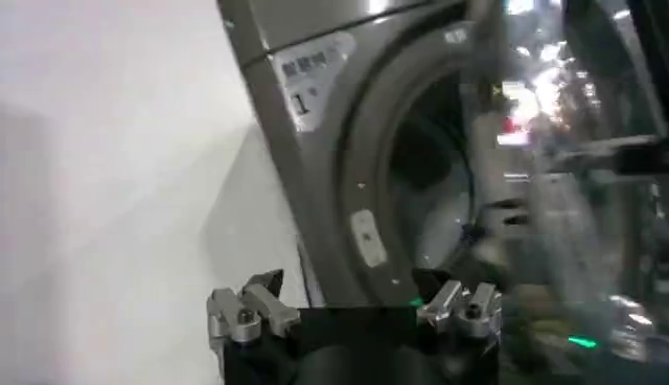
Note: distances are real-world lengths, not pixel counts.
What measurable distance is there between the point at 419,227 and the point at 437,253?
0.189 feet

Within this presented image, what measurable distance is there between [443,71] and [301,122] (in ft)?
0.75

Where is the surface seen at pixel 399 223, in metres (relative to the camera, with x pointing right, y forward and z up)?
(0.099, 0.532, -0.040)

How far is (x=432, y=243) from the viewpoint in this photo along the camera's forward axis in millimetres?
574

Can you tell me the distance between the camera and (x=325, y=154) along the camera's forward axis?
501 millimetres

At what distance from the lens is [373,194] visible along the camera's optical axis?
1.693 feet

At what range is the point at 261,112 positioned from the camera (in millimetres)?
507

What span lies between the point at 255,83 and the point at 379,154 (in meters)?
0.21

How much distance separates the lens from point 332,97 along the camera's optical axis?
1.637 ft

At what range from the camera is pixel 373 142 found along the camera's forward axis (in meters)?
0.51

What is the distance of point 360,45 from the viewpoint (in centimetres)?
50.4

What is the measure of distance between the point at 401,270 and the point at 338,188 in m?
0.16

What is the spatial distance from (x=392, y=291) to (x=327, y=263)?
0.11 metres

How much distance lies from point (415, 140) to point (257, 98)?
0.812 ft

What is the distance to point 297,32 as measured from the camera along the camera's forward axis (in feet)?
1.62

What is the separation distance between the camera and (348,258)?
1.672ft

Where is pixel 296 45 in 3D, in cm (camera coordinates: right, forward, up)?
(-5.6, 49.4, 21.7)

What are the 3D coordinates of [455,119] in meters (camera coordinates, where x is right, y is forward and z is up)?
(0.196, 0.563, 0.126)
